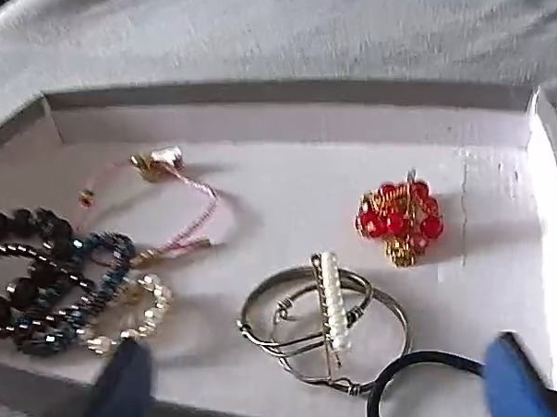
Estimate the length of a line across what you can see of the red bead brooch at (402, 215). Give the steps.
Real size ~ 3.1 cm
Edges: (377, 241), (430, 188)
Apparent size = sqrt((430 - 377)**2 + (241 - 188)**2) = 75 px
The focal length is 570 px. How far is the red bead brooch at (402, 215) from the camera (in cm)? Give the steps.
Depth = focal length * real size / apparent size = 570 * 3.1 / 75 = 23.6 cm
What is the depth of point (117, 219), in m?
0.264
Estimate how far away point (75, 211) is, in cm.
27.3
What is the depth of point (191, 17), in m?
0.528
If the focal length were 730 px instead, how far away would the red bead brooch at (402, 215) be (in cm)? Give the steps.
Depth = focal length * real size / apparent size = 730 * 3.1 / 75 = 30.2 cm
